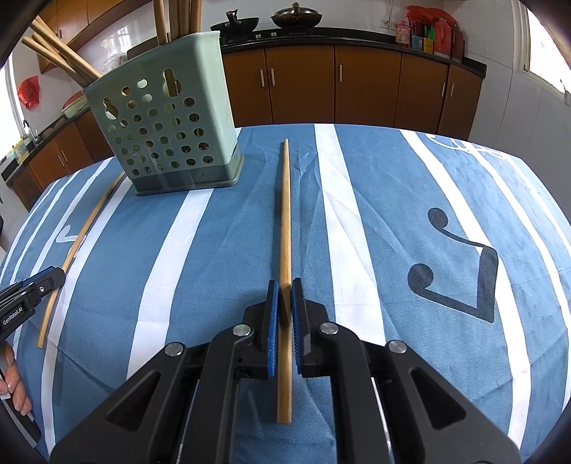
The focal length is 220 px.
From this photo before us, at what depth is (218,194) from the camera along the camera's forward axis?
20.1 cm

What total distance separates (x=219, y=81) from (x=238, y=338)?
18.6 cm

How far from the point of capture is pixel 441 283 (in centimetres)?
12.4

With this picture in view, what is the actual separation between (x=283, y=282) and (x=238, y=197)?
97mm

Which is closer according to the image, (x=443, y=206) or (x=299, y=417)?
(x=299, y=417)

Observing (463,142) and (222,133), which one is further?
(463,142)

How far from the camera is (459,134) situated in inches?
47.18

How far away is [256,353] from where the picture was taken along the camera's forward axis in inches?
2.79

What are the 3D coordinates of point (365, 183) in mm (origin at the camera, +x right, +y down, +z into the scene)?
(77, -47, 198)

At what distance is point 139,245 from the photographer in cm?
16.7

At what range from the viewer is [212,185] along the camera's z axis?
206 mm

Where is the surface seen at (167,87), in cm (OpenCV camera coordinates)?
(-9.1, -11.2, 12.6)

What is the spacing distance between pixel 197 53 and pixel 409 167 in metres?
0.235

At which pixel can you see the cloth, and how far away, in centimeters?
[392,213], 17.0 centimeters

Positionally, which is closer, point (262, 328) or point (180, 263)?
point (262, 328)

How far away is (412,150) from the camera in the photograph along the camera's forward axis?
0.241 m

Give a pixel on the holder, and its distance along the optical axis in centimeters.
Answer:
[167, 129], 15.7 centimeters

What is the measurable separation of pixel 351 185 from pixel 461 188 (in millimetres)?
139

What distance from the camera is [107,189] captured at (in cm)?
24.0
